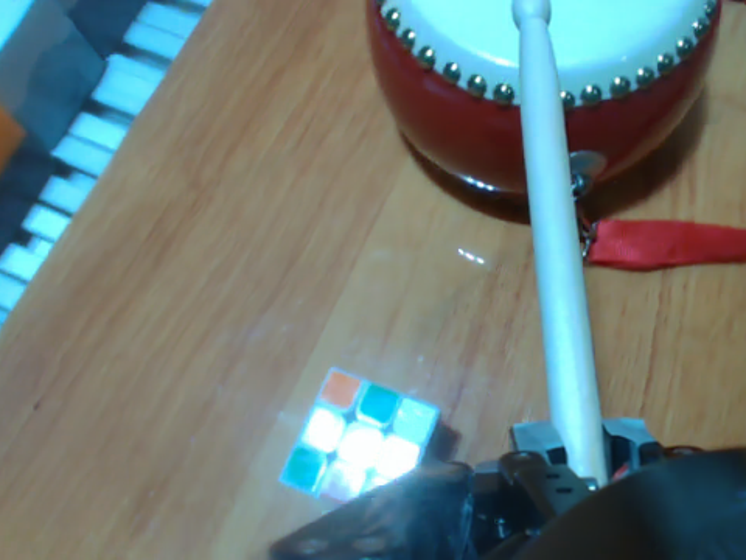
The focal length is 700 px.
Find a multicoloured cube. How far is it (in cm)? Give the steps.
Location: (364, 437)
Endpoints: (336, 500), (386, 388)
Span in pixels = √((386 - 336)² + (500 - 388)²) = 123 px
True span ≈ 5.2 cm
Distance from the camera = focal length × true span / span in pixels = 700 × 5.2 / 123 = 29.6 cm
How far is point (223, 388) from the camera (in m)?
0.375
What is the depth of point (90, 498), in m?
0.361
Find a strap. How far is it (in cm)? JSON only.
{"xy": [658, 243], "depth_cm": 38.2}
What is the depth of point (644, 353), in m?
0.374
